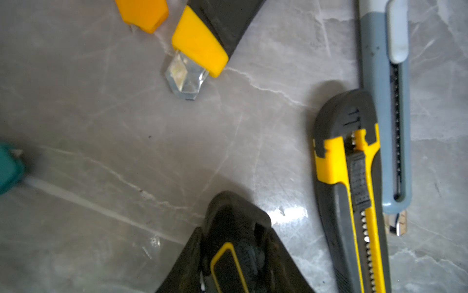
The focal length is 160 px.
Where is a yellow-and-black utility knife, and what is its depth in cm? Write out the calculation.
Pixel: (346, 141)
Opposite edges: (317, 195), (381, 190)
Size in the image = √((381 - 317)² + (195 - 190)²) = 64 px
Real size ≈ 3.9 cm
Distance from the camera = focal length × real size / size in the image = 160 × 3.9 / 64 = 9.8 cm
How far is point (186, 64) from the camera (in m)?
0.085
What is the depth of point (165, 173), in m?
0.093
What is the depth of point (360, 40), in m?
0.109
